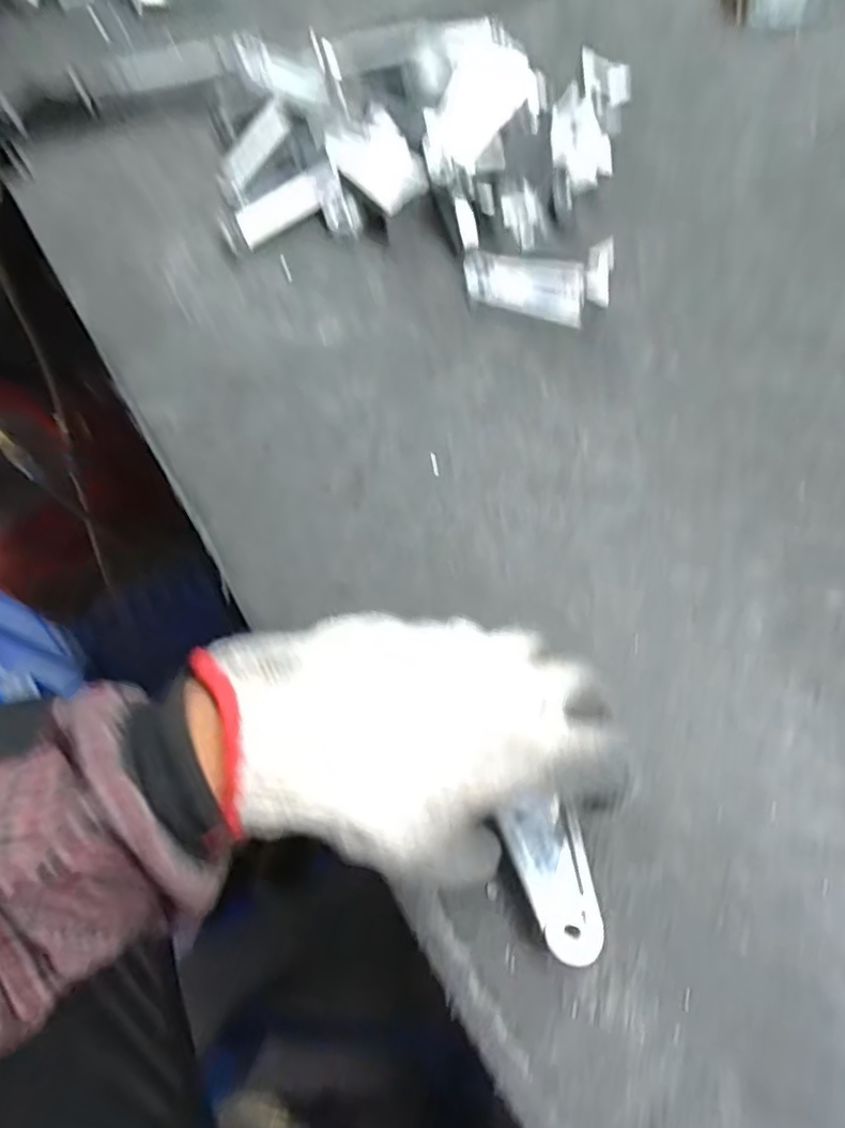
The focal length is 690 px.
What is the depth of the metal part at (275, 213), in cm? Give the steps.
Endpoints: (237, 227), (327, 174)
Actual span ≈ 7.6 cm
Span in pixels = √((327 − 237)² + (227 − 174)²) = 104 px
Distance from the camera = focal length × actual span ÷ span in pixels = 690 × 7.6 ÷ 104 = 50.4 cm
